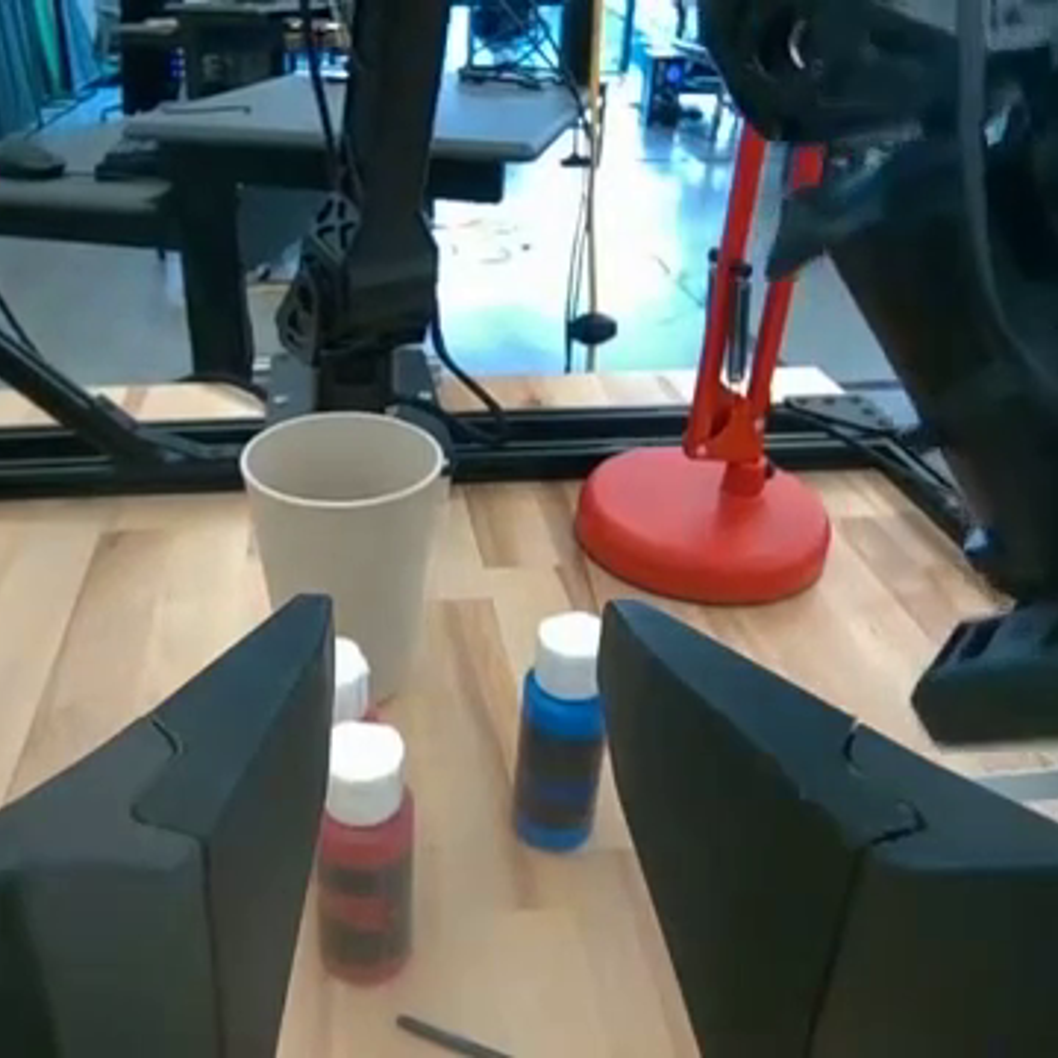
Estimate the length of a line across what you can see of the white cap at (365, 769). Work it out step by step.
Real size ≈ 3.0 cm
Opposite edges: (365, 724), (365, 824)
Size in pixels = 824 - 724 = 100 px
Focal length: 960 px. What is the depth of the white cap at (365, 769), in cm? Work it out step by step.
Distance = focal length × real size / size in pixels = 960 × 3.0 / 100 = 28.8 cm
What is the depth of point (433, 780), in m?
0.415
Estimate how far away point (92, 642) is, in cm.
49.7
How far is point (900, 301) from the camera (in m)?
0.252
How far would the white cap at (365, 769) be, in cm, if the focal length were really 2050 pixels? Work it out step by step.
Distance = focal length × real size / size in pixels = 2050 × 3.0 / 100 = 61.5 cm
